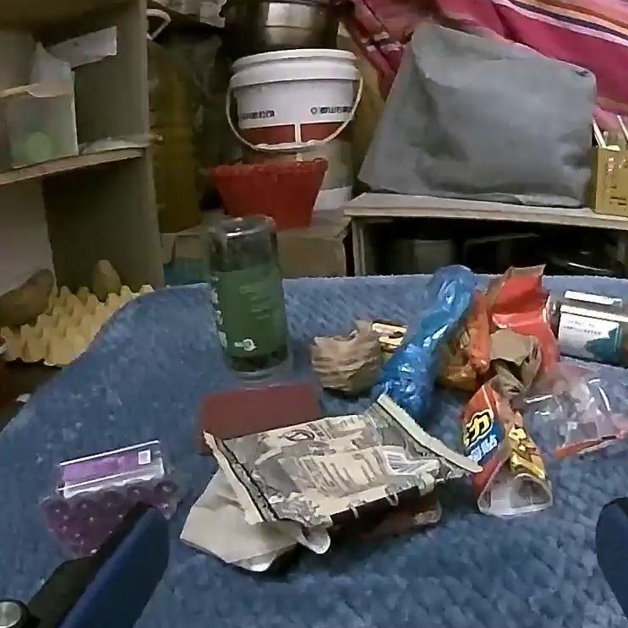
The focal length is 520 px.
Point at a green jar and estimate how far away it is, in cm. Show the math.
Position in the image: (248, 299)
Edges: (238, 217), (256, 372)
Size in the image = √((256 − 238)² + (372 − 217)²) = 156 px
True size ≈ 12.1 cm
Depth = focal length × true size / size in the image = 520 × 12.1 / 156 = 40.3 cm
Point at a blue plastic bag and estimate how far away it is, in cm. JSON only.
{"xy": [427, 347], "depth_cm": 36.0}
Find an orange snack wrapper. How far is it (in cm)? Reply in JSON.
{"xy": [484, 444], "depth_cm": 30.0}
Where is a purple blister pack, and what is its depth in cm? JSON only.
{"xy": [109, 489], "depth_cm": 27.3}
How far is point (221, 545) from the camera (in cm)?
23.4
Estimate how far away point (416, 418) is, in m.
0.338
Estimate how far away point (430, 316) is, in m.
0.365
